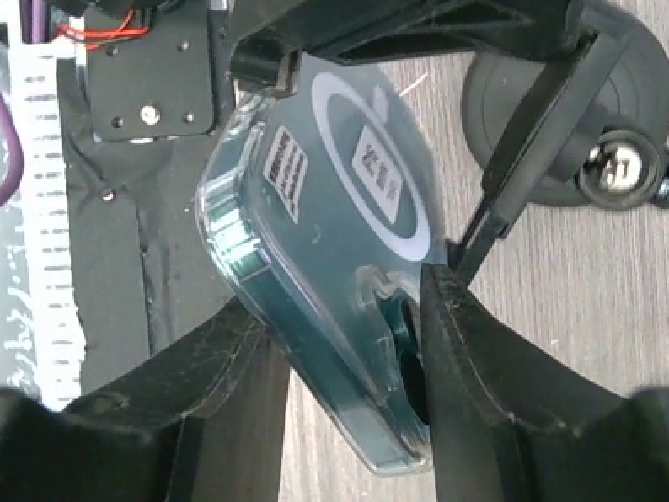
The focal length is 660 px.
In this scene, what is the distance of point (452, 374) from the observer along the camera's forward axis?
0.085m

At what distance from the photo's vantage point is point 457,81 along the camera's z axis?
36.4cm

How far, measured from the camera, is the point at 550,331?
382 mm

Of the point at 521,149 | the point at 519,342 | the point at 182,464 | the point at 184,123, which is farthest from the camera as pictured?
the point at 184,123

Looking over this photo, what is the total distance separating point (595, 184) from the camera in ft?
0.618

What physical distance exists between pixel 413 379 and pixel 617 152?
0.105 m

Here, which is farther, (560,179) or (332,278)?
(560,179)

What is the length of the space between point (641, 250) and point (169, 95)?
11.13 inches

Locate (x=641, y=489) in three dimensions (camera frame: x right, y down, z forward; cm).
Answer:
(1.5, 1.2, 3.3)

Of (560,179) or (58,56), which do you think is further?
(58,56)

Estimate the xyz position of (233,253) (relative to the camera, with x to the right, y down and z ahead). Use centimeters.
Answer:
(-1.5, 0.0, 10.0)

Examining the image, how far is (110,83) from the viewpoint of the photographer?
0.368 m

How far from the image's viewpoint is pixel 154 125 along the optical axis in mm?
371

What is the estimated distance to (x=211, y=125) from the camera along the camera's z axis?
1.208 ft

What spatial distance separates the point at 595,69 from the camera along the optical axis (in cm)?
16.6

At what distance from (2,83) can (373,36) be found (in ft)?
1.081

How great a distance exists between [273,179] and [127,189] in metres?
0.294
